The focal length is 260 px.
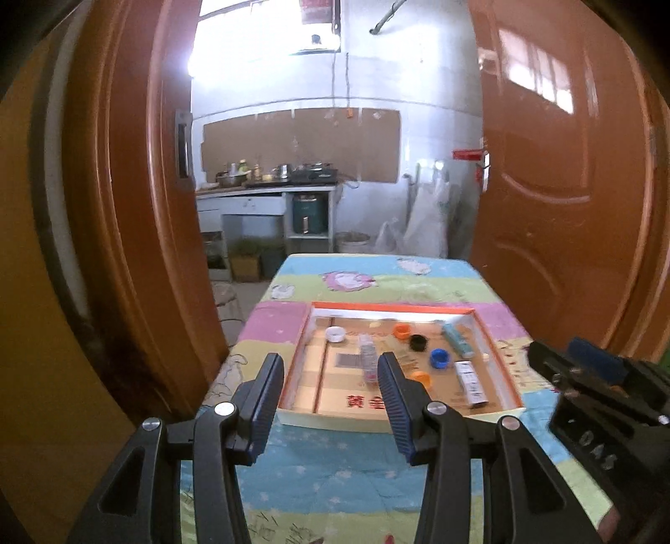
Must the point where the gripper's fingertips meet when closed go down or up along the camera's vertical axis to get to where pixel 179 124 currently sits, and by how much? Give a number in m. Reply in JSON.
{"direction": "up", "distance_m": 0.222}

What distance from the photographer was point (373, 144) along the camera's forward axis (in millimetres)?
1851

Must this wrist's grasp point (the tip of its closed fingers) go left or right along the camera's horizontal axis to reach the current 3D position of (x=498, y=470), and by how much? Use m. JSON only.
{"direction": "right", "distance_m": 0.049}

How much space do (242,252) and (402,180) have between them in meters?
1.459

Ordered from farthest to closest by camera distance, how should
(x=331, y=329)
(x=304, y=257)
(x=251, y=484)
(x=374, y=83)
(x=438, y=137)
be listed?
(x=438, y=137), (x=374, y=83), (x=304, y=257), (x=331, y=329), (x=251, y=484)

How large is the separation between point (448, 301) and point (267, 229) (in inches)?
70.29

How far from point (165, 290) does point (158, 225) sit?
0.071 metres

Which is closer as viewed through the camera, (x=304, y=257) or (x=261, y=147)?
(x=304, y=257)

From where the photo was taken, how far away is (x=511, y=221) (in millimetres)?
752

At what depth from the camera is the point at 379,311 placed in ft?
1.431

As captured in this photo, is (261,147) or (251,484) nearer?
(251,484)

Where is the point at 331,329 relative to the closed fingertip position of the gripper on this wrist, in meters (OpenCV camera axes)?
(-0.003, 0.024, 0.273)

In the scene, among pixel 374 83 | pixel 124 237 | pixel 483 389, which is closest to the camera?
pixel 124 237

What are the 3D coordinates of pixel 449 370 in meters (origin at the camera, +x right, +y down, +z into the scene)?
(0.167, 0.111, 0.331)

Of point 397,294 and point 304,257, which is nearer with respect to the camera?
point 397,294

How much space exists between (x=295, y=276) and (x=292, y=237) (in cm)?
129.4

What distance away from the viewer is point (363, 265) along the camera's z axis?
66.4cm

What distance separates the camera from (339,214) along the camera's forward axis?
2.097m

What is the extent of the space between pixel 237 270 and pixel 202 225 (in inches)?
18.50

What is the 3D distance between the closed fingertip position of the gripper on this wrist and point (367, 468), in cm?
17.4

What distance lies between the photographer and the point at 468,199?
4.797 feet

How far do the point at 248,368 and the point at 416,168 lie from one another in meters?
2.119

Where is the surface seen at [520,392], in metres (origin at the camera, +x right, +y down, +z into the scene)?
(0.273, 0.145, 0.280)

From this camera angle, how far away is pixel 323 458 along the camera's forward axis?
0.751 ft

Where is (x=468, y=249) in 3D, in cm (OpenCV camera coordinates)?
(87.1, -28.0, 147.9)

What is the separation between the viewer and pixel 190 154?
9.64 inches

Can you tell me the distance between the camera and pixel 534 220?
2.014ft
